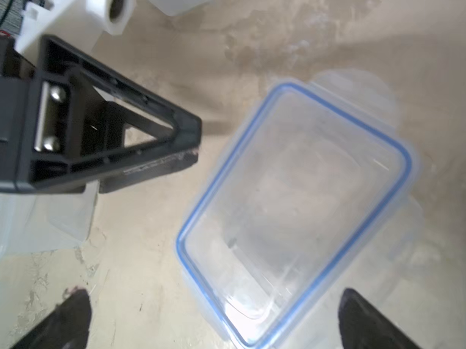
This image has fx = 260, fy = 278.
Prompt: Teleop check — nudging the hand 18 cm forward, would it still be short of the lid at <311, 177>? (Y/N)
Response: N

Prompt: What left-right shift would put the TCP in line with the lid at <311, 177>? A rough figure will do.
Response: Right 3 in

